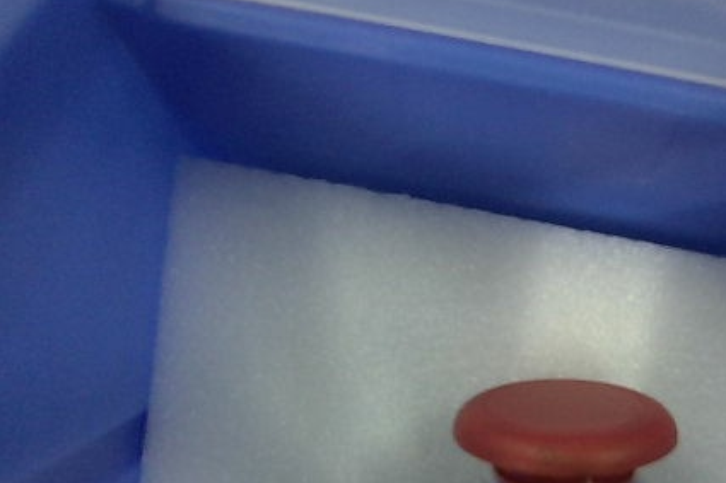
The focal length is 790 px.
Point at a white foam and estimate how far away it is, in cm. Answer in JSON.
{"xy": [335, 316], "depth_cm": 16.0}
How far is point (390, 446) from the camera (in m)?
0.17
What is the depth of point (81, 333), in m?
0.13
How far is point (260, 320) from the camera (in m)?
0.16
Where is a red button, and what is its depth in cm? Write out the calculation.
Pixel: (556, 436)
Edge pixels: (456, 437), (675, 437)
Apparent span = 675 - 456 = 219 px
True span ≈ 3.8 cm
Depth = focal length * true span / apparent span = 790 * 3.8 / 219 = 13.7 cm
